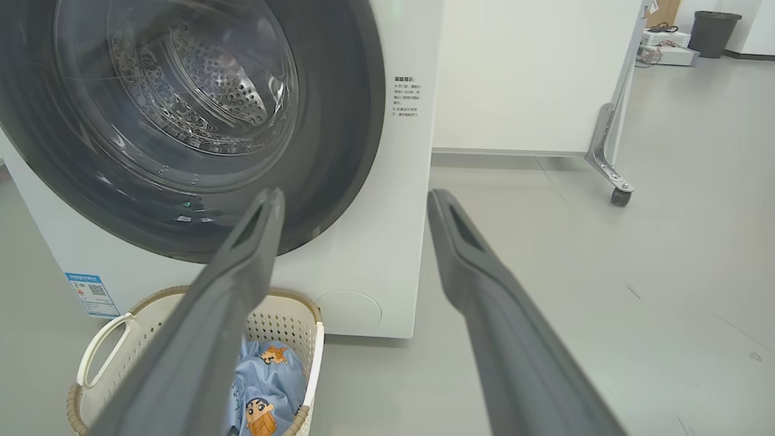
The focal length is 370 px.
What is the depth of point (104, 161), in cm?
48.3
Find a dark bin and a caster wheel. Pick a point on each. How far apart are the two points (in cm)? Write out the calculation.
Dark bin: at (716, 24), depth: about 232.6 cm
Caster wheel: at (622, 196), depth: about 93.7 cm
Offset across the image: about 212.9 cm
Depth offset = 232.6 - 93.7 = 138.9 cm
Total distance = sqrt(offset across the image^2 + depth offset^2) = sqrt(212.9^2 + 138.9^2) = 254.2 cm
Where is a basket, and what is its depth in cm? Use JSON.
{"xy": [285, 317], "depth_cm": 54.5}
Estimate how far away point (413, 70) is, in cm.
38.2
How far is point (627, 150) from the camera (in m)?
1.238
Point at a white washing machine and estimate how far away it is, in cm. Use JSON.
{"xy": [195, 33], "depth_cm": 43.4}
